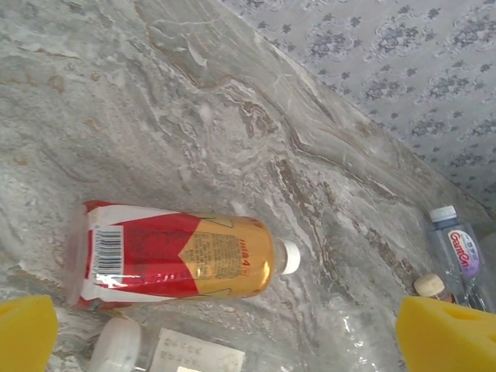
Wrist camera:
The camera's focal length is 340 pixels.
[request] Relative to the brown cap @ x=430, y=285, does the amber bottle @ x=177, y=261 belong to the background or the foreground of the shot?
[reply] the foreground
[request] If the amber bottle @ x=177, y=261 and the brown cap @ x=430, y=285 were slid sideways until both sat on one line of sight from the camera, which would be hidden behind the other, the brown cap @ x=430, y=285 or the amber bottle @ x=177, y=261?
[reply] the brown cap
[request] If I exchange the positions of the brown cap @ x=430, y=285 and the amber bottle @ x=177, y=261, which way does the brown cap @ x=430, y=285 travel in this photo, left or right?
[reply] left
